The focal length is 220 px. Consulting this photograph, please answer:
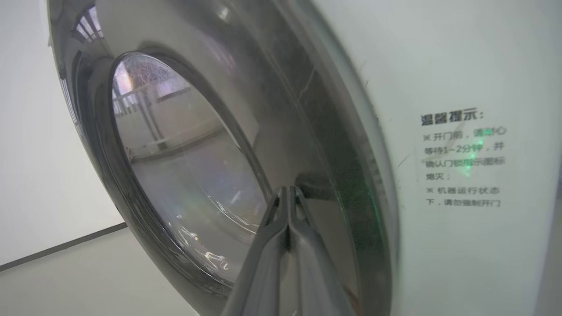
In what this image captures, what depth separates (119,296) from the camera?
31.50 inches

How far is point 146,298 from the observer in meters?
0.780
